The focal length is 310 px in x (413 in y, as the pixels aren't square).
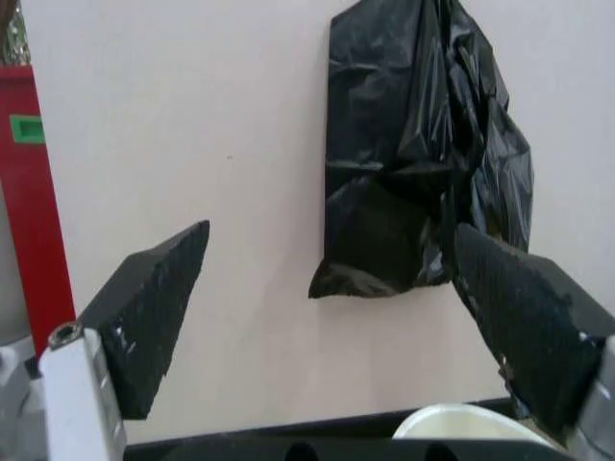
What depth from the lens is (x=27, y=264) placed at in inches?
26.18

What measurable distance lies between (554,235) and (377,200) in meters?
0.473

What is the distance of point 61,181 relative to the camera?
486 mm

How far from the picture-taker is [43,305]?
0.686 metres

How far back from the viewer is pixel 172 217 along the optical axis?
530 millimetres

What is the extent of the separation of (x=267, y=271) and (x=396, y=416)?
1.335 feet

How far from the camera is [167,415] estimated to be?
62.7cm

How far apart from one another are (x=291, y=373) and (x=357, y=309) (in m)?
0.171

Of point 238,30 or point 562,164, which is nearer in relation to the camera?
point 238,30

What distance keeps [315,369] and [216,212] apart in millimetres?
321

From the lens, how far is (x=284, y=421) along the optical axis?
2.219 feet

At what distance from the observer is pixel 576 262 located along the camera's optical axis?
2.288 feet

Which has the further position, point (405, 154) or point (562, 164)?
point (562, 164)

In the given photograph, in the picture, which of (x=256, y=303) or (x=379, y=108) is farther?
(x=256, y=303)

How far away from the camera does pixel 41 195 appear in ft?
2.079

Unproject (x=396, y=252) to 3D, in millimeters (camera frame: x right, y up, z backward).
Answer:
(149, -23, -500)

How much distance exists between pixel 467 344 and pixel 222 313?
546 mm

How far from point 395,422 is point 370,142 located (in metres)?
0.503

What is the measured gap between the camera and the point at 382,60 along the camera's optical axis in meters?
0.467

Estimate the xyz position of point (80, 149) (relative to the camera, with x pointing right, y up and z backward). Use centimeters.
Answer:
(-34.8, 9.8, -47.9)

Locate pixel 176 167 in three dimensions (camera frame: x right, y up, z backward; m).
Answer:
(-0.211, 0.081, -0.511)
